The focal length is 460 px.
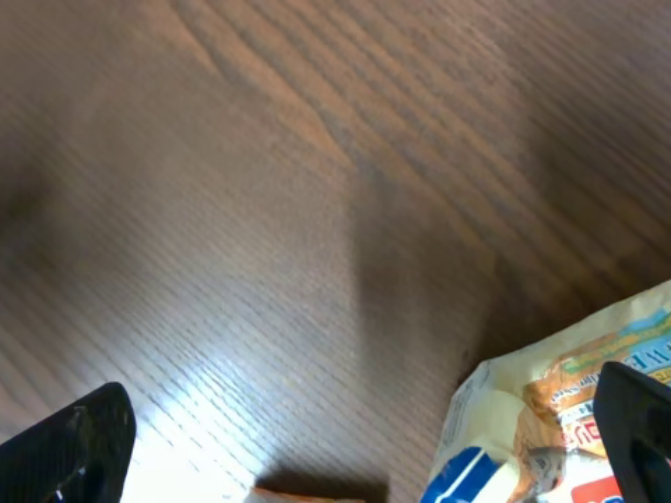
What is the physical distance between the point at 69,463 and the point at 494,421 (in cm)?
12.9

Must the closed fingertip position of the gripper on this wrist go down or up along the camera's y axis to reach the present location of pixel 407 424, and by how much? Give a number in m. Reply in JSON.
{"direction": "down", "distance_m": 0.045}

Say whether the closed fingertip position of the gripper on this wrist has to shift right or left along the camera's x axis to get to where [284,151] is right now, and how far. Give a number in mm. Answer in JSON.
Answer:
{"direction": "left", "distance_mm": 28}

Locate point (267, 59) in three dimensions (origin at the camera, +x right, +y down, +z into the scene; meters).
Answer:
(-0.034, -0.097, 0.229)

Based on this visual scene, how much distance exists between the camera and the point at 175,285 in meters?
0.218

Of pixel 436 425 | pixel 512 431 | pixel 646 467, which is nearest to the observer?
pixel 646 467

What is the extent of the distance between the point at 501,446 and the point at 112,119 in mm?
225

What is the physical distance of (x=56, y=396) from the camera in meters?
0.213

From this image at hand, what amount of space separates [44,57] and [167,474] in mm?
213

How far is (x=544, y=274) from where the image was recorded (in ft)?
0.701

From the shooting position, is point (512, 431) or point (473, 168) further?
point (473, 168)

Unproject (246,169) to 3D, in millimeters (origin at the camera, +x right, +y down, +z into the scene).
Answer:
(-43, -40, 223)

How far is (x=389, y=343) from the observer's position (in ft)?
0.696

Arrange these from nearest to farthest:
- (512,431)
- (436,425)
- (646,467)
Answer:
1. (646,467)
2. (512,431)
3. (436,425)

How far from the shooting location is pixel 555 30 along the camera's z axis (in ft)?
0.744

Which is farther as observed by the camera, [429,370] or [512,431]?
[429,370]

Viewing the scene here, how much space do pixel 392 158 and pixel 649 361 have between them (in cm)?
13.7

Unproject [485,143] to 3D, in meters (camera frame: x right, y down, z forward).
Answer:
(0.075, -0.054, 0.221)

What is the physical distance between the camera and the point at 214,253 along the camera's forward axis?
0.219m

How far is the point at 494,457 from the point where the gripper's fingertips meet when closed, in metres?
0.072

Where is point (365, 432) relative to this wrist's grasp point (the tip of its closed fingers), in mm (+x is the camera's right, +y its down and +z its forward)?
(11, 49, 113)

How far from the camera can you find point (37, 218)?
223 mm

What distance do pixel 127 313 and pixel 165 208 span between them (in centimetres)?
5.3

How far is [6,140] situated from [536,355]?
26.7 cm

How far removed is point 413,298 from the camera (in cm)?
21.4

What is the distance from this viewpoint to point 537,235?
0.708ft

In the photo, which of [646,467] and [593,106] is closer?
[646,467]
